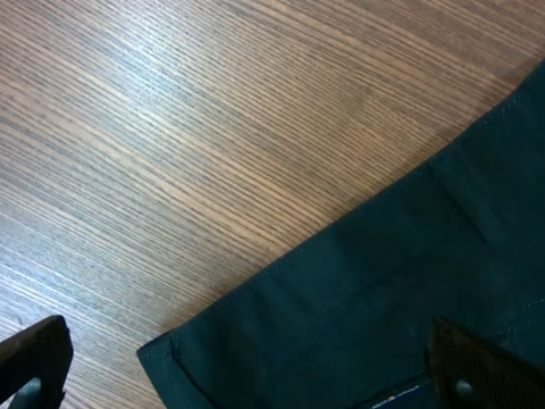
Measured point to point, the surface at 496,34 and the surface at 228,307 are 189 mm apart.
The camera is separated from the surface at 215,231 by 190 mm.
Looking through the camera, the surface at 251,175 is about 187 mm away.
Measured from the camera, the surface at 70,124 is 183 mm away.
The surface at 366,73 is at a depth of 183 mm.
